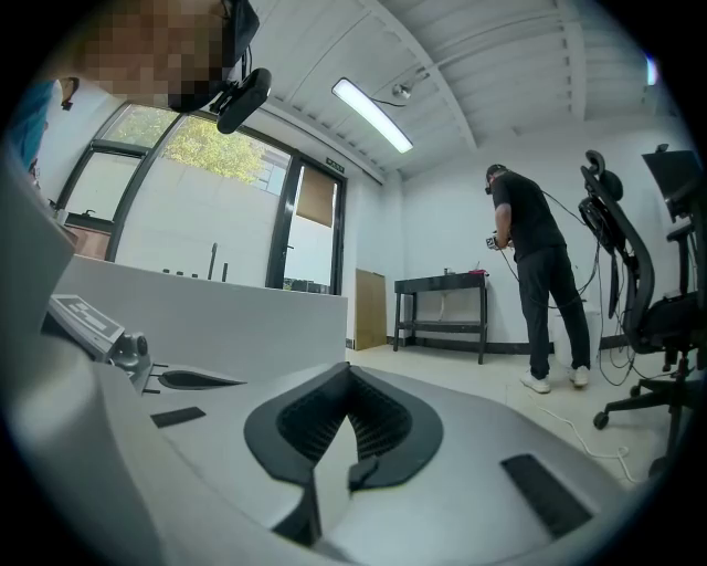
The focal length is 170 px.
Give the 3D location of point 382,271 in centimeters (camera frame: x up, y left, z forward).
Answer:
(10.1, -45.7, 244.2)

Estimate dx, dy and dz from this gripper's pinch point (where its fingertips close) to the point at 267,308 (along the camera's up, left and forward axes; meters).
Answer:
(-0.060, 0.300, 0.458)

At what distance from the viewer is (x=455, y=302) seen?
178.8cm

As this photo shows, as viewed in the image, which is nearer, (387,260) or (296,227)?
(296,227)

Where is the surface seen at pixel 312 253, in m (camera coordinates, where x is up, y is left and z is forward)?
(0.312, 0.509, 2.074)

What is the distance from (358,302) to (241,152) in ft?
7.780

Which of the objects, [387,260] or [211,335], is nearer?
[211,335]

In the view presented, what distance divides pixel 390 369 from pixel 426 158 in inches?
117.70

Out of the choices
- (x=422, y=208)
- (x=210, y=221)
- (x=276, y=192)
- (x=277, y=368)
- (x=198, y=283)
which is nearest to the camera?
(x=198, y=283)

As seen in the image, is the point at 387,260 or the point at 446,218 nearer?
the point at 446,218

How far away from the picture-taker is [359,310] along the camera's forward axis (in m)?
1.999

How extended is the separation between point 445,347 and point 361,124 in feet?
10.270

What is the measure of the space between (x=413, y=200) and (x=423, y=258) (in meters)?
0.984

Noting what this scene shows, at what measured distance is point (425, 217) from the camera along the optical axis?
7.357 ft

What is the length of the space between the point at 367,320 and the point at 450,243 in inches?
57.32

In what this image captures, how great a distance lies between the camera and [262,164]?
169.5cm

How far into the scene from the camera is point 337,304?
78.3cm

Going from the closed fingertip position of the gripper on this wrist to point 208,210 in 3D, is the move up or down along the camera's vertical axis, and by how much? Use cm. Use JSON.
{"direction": "up", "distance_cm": 73.8}

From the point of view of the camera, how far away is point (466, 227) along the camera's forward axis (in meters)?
1.805

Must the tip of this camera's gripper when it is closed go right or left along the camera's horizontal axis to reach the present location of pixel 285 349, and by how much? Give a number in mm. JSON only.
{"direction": "left", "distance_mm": 248}

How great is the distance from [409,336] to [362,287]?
93.0cm

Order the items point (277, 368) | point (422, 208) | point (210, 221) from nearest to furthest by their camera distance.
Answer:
point (277, 368) < point (210, 221) < point (422, 208)

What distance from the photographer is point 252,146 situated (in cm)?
159.4

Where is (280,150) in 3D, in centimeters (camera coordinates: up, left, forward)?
(174.8, 98.7, 185.1)

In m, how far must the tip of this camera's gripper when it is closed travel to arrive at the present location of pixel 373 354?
1.803

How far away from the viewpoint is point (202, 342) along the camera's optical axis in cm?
40.2

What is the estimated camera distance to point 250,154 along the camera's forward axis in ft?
5.200
